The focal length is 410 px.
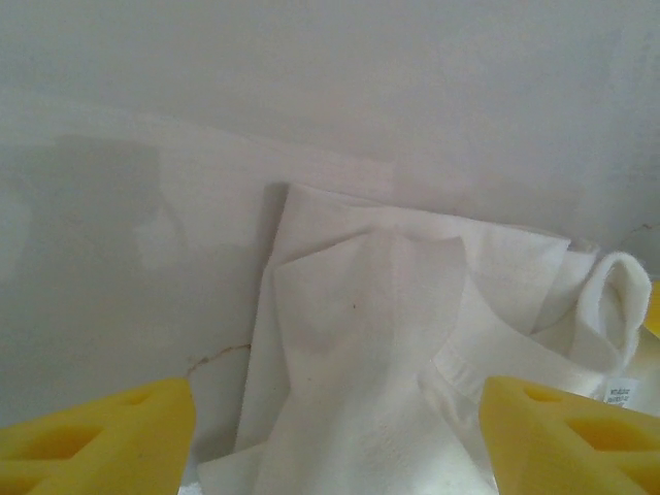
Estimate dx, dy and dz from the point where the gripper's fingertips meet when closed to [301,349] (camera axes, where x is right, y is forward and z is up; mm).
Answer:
(-10, 30, 4)

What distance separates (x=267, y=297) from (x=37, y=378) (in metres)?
0.060

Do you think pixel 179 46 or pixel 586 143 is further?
pixel 586 143

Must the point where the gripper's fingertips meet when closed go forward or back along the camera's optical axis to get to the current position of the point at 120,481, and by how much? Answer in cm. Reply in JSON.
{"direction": "back", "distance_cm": 2.9}

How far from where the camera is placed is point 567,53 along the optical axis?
178mm

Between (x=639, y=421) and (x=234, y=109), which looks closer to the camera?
(x=639, y=421)

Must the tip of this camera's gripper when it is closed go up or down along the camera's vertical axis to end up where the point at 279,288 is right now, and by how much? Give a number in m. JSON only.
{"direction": "up", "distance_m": 0.022}

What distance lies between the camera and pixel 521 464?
0.249 feet

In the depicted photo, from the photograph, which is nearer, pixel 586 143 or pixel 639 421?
pixel 639 421

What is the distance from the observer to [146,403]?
0.078 meters

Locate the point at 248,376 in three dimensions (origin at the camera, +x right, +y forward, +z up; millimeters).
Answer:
(-25, 124, -40)

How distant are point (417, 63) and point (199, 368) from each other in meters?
0.121

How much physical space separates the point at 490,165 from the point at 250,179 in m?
0.101

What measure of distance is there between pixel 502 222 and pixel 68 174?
0.156 meters

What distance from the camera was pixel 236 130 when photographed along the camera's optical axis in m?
0.112

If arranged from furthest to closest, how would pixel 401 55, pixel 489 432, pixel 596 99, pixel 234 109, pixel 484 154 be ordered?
pixel 596 99 > pixel 484 154 > pixel 401 55 > pixel 234 109 > pixel 489 432

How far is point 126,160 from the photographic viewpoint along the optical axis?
0.327ft

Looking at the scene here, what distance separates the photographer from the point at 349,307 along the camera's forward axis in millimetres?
121

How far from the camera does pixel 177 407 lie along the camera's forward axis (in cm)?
8.7

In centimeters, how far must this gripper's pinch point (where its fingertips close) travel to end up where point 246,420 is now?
4.6

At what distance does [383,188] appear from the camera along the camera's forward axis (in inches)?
5.47

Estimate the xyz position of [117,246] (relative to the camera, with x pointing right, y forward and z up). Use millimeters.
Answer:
(-54, 101, 0)

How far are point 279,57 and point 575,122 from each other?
0.148 m

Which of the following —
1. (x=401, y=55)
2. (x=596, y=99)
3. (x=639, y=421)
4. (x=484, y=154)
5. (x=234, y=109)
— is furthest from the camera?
(x=596, y=99)

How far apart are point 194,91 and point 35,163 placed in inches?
1.60

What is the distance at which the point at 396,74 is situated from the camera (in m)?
0.135

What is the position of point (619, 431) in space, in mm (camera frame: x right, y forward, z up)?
(50, 70, -32)
